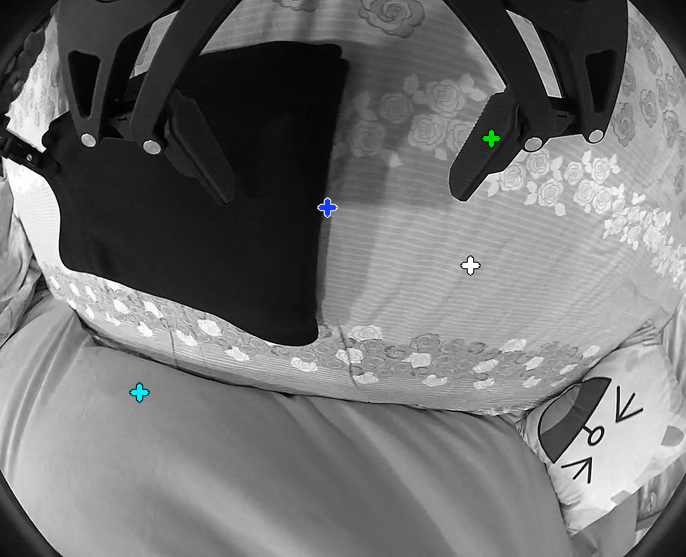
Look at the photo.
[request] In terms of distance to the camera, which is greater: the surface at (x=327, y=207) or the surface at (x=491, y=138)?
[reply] the surface at (x=327, y=207)
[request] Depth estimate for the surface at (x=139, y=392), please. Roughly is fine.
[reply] about 0.29 m
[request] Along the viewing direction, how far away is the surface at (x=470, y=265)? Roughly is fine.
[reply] about 0.20 m
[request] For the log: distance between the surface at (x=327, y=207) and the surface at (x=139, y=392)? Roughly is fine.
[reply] about 0.40 m
